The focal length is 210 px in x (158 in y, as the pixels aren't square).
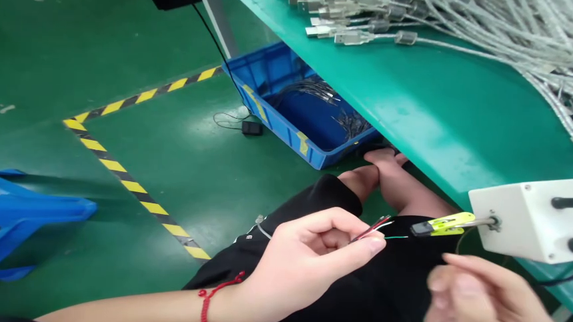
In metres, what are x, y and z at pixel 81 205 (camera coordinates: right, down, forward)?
(-0.810, 0.253, 1.018)

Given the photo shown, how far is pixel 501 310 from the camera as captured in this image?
10.6 centimetres

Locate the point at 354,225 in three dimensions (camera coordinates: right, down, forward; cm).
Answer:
(5.5, 7.0, 15.6)

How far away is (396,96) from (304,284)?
283 mm

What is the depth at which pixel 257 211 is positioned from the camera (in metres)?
0.87

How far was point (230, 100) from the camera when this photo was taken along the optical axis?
1.14 m

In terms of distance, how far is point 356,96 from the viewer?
0.841ft

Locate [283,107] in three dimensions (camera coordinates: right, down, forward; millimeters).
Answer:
(1, -322, 1060)

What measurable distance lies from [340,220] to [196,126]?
1.05m

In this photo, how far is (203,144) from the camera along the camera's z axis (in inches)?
40.28

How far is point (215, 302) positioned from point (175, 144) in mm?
985

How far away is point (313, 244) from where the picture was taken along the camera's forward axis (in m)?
0.18

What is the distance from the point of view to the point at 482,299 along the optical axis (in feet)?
0.32

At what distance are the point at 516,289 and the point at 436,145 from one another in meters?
0.19

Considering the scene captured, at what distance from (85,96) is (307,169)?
103.4 centimetres

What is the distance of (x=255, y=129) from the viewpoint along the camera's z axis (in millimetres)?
1043

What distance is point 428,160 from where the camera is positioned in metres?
0.22
